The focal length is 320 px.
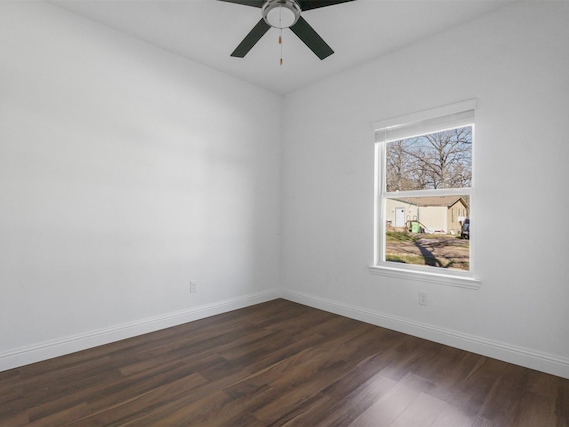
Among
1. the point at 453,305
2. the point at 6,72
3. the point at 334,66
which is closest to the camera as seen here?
the point at 6,72

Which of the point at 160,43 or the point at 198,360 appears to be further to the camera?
the point at 160,43

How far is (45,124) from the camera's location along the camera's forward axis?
242cm

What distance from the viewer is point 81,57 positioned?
8.52 feet

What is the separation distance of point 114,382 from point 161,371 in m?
0.31

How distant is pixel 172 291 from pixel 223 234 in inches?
33.3

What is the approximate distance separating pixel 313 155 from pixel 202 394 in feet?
9.40

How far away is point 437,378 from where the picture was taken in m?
2.28

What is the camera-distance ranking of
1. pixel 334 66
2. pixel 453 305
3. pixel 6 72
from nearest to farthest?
pixel 6 72 → pixel 453 305 → pixel 334 66

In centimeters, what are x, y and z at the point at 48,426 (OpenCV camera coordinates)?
(-127, 115, 167)

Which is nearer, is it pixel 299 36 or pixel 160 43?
pixel 299 36

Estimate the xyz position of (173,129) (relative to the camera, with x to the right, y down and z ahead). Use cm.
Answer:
(-114, -86, 321)

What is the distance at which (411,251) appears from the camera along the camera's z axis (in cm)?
326

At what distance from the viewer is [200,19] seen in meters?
2.69

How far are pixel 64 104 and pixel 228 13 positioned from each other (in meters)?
1.53

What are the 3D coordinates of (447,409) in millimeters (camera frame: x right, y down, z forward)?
(967, 1165, 1923)

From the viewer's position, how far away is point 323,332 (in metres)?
3.12

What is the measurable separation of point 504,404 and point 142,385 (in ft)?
7.54

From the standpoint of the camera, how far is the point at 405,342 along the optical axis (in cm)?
291

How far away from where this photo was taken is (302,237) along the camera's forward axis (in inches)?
162

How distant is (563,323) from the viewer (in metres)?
2.34

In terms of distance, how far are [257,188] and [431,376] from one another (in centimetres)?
269

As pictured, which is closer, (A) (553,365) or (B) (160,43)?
(A) (553,365)
